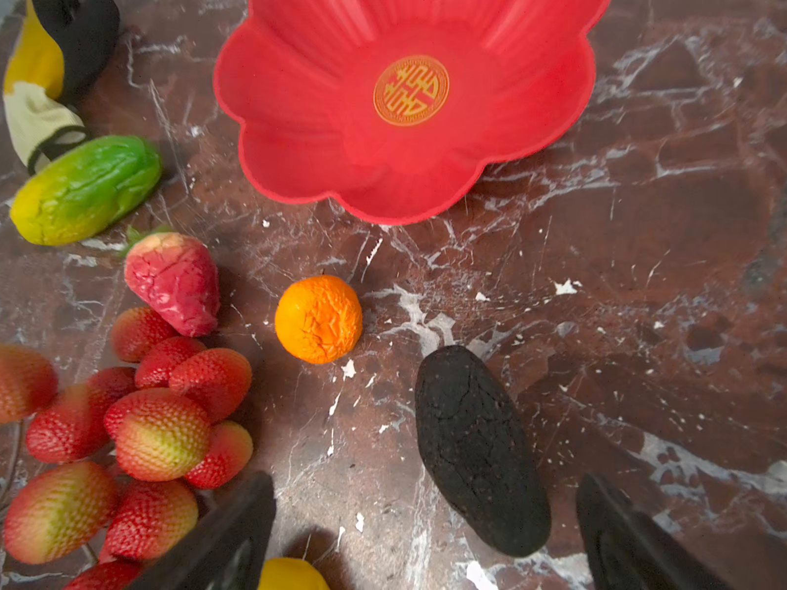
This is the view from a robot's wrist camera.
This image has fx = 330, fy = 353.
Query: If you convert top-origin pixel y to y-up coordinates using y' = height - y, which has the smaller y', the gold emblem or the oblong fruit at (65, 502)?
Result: the oblong fruit
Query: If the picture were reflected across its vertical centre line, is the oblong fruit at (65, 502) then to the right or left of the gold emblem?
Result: right
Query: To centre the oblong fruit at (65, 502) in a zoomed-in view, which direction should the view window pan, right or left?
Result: left
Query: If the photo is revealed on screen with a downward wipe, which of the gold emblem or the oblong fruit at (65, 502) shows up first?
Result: the gold emblem
